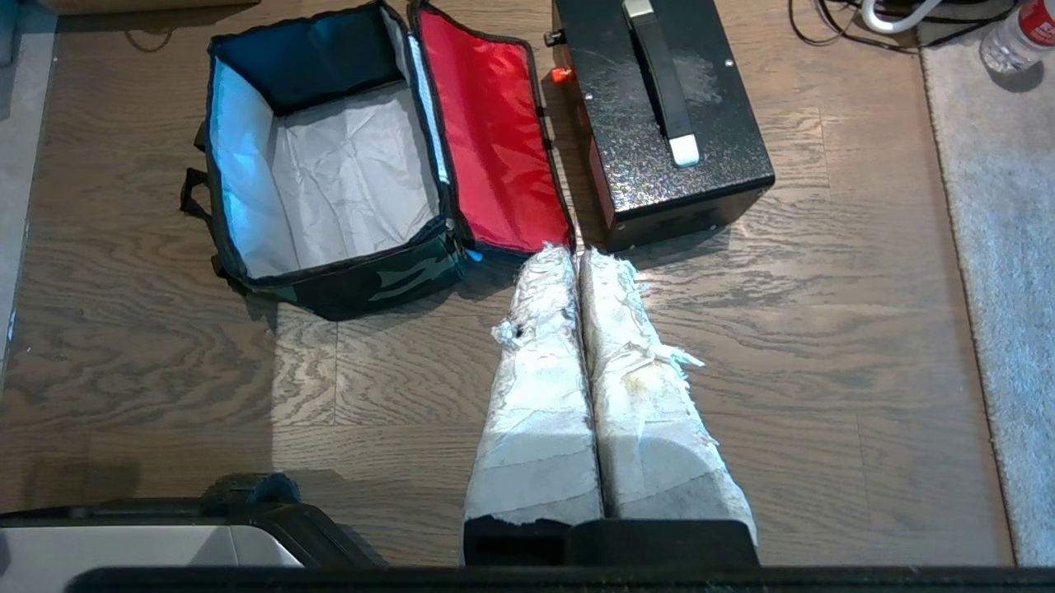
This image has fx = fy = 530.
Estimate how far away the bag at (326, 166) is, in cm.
67.1
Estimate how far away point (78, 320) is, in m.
0.646
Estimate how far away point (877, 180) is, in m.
0.625
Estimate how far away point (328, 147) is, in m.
0.668
